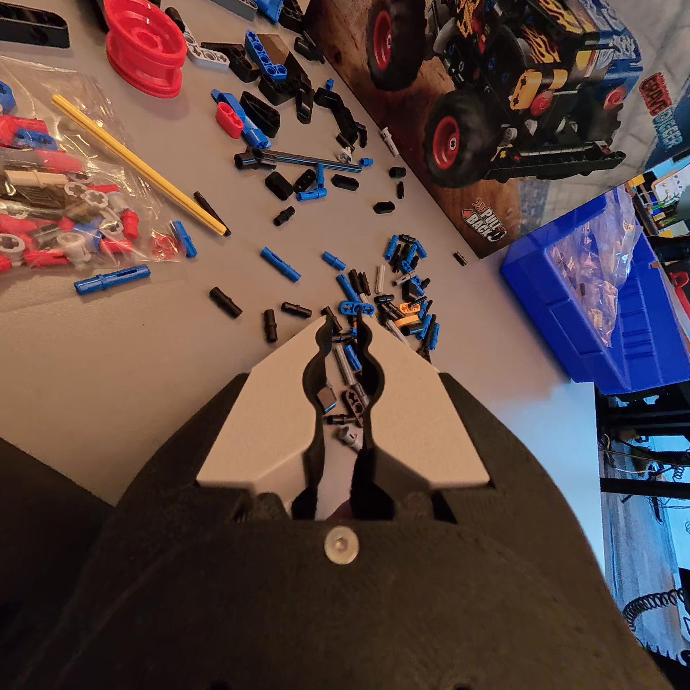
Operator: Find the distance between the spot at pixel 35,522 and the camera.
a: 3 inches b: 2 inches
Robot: a: 3 inches
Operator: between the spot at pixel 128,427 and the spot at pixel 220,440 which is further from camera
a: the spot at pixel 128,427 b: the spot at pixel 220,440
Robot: a: the spot at pixel 128,427
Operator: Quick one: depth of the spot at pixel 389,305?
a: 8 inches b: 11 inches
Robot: a: 8 inches
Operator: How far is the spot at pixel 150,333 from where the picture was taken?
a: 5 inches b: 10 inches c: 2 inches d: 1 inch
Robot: a: 5 inches
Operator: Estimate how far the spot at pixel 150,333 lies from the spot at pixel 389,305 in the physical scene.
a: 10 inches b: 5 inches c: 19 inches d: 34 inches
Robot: b: 5 inches
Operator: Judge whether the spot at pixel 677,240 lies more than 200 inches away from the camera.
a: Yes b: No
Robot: b: No
